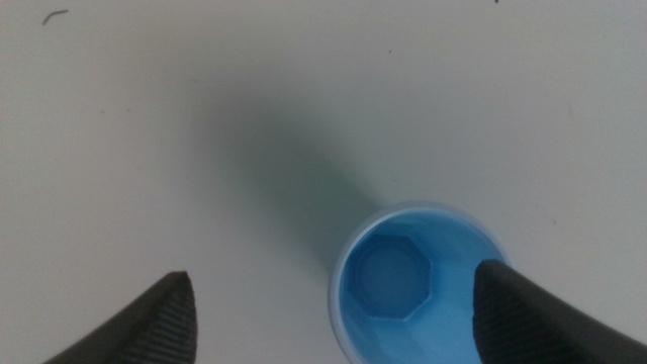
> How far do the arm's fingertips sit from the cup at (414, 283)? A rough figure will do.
approx. 14 cm
